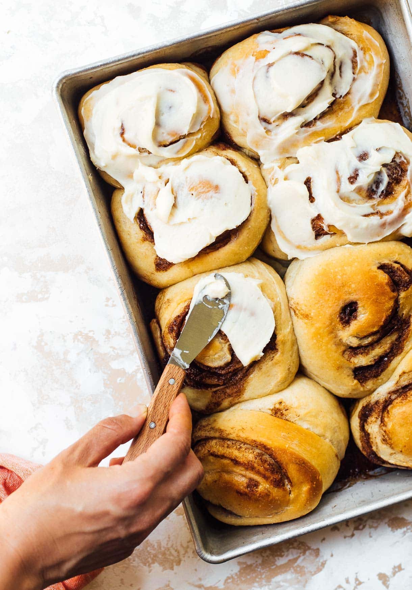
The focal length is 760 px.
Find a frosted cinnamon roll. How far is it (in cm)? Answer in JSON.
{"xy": [300, 85], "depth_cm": 43.5}
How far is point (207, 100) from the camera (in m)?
0.450
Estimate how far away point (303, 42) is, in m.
0.436
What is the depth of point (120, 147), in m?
0.440
